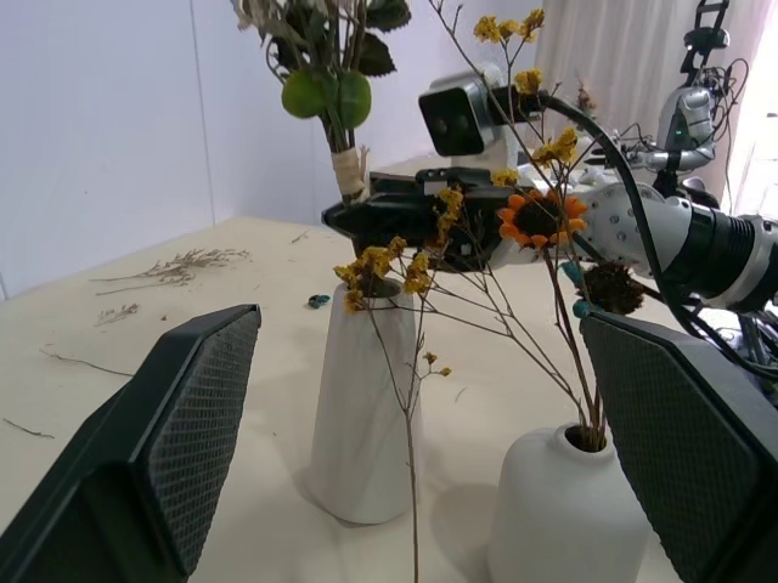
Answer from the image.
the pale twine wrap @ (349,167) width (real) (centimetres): 1.6
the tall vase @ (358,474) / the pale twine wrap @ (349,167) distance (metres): 0.173
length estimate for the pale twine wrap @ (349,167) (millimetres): 26
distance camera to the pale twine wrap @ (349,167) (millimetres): 243
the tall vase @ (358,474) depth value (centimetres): 27.8
